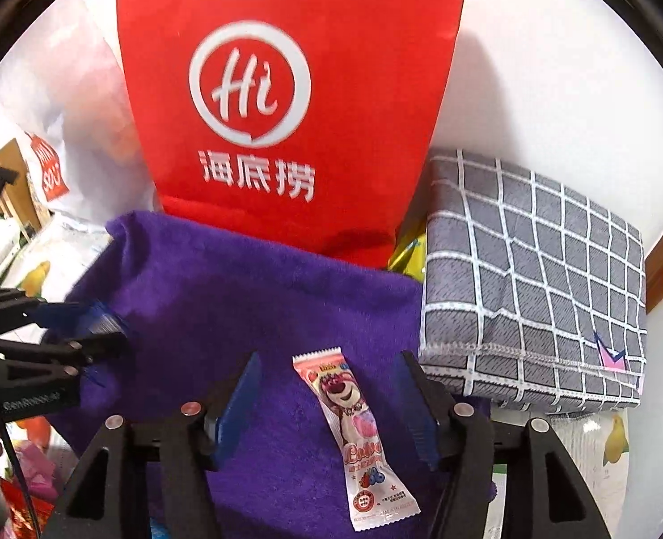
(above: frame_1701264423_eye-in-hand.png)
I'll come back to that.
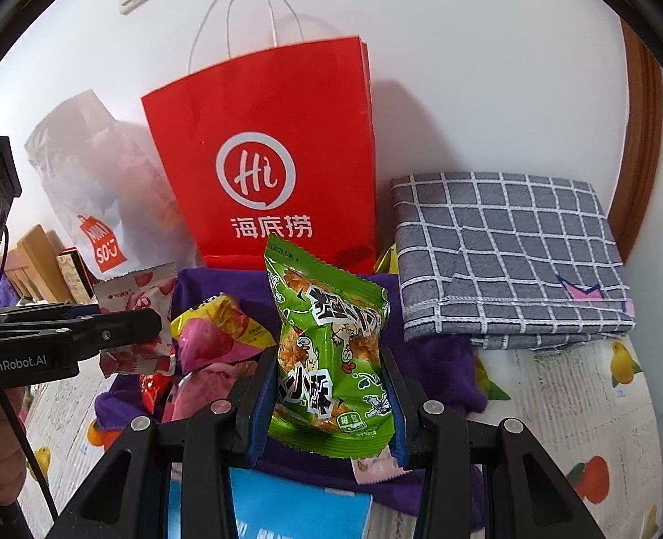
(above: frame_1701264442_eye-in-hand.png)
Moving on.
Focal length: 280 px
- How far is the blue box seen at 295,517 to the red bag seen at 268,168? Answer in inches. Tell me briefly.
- About 10.8 inches apart.
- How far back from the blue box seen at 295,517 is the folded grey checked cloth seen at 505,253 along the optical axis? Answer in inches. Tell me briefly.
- 6.1 inches behind.
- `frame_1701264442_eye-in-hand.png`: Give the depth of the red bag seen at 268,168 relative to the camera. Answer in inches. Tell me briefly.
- 9.6 inches.
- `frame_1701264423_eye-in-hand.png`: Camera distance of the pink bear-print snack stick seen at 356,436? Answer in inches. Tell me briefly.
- Looks like 5.4 inches.
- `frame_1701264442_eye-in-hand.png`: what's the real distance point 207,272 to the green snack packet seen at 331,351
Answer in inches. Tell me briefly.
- About 11.6 inches, straight-line.
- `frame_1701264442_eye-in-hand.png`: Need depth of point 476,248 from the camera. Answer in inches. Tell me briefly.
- Roughly 10.7 inches from the viewpoint.
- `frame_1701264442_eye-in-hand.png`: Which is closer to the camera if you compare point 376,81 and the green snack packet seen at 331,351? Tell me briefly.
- The green snack packet seen at 331,351, it seems.
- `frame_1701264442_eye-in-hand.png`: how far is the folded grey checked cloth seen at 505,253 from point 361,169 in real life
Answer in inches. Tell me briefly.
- 7.2 inches or so.
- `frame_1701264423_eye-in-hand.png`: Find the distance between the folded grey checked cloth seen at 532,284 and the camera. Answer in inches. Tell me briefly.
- Estimated at 7.1 inches.
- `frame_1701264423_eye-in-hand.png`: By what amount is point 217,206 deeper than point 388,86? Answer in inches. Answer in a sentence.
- Point 217,206 sits 3.8 inches further back.
